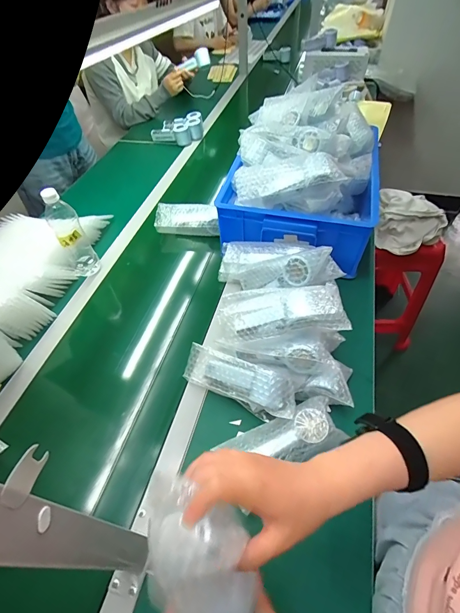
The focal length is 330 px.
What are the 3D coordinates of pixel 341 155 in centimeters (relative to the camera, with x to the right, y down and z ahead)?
(24.1, -32.8, 70.9)

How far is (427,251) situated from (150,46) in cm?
141.8

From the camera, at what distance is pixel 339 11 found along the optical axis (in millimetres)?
1739

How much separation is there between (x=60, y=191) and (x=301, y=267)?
980mm

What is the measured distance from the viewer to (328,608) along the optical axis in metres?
0.43

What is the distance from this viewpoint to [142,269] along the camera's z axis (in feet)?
4.53

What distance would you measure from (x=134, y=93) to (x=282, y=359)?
142.3 cm

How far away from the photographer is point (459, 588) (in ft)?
0.86

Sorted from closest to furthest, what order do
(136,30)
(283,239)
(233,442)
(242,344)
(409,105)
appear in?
1. (233,442)
2. (242,344)
3. (283,239)
4. (136,30)
5. (409,105)

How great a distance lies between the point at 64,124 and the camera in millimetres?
1109

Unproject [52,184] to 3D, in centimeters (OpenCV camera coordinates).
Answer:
(-61.1, -42.0, 112.4)

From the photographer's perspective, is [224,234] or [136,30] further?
[136,30]

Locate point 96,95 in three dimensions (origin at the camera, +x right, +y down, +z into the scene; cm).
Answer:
(-56.4, -89.2, 137.9)

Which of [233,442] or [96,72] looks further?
[96,72]

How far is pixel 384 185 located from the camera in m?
2.44

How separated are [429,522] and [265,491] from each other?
9.88 inches

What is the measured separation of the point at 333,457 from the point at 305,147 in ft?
2.06

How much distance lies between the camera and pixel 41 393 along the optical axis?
750 mm

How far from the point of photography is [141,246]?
1331 millimetres

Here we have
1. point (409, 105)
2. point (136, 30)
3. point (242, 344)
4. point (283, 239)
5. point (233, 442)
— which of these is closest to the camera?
point (233, 442)

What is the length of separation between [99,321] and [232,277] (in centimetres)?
45.9

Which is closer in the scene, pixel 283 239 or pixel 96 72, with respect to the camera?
pixel 283 239

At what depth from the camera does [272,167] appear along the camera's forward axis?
0.65m
